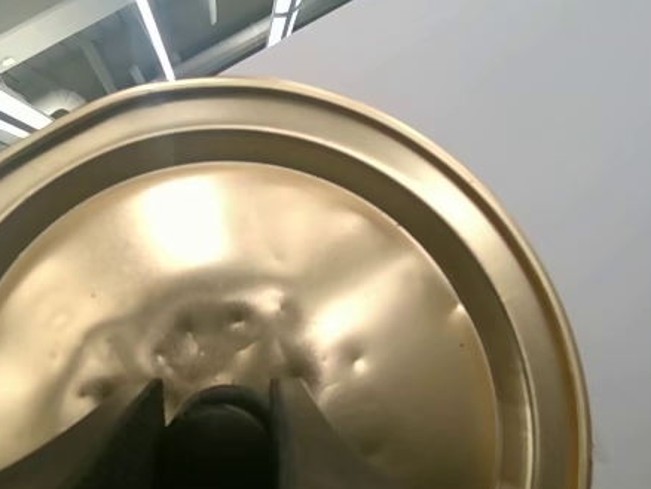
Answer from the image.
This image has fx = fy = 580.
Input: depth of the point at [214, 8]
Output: roughly 3.31 m
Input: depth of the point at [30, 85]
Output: roughly 3.18 m
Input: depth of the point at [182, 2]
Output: roughly 3.24 m
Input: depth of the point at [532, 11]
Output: roughly 0.37 m
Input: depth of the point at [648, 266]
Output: roughly 0.40 m
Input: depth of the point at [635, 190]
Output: roughly 0.39 m
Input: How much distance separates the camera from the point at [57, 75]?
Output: roughly 3.22 m
